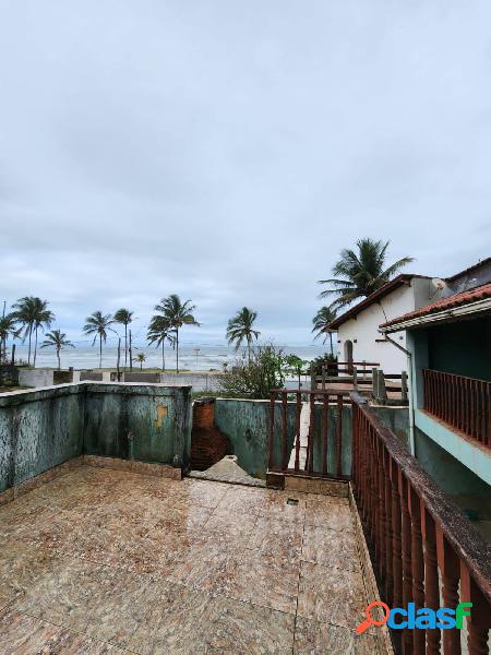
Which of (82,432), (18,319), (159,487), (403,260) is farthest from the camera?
(18,319)

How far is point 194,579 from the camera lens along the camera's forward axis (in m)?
2.27

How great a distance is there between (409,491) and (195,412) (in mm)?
6198

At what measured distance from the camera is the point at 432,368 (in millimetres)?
7988

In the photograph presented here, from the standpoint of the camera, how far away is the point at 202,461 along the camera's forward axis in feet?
22.7

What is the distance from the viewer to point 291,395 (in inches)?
495

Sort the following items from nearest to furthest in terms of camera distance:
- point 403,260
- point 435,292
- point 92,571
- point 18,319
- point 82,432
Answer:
point 92,571 < point 82,432 < point 435,292 < point 403,260 < point 18,319

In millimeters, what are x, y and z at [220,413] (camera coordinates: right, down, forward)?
(-670, 2339, 8336)

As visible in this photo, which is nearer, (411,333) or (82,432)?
(82,432)

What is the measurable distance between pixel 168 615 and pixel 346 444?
657 centimetres

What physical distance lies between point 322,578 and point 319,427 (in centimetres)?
532

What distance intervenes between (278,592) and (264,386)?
1227 cm

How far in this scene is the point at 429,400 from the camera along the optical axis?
7398 millimetres

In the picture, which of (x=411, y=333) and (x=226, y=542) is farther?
(x=411, y=333)

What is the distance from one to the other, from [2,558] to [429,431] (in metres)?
7.75

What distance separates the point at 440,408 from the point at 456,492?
2572 millimetres

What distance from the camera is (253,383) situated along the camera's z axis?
14672 mm

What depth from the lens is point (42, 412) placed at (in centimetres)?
377

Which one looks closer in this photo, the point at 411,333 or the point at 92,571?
the point at 92,571

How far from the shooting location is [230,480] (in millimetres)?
3885

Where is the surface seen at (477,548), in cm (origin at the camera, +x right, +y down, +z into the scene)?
(62, 59, 82)

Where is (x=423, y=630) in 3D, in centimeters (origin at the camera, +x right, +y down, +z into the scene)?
(70, 118, 119)

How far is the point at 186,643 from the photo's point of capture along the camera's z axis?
178 centimetres
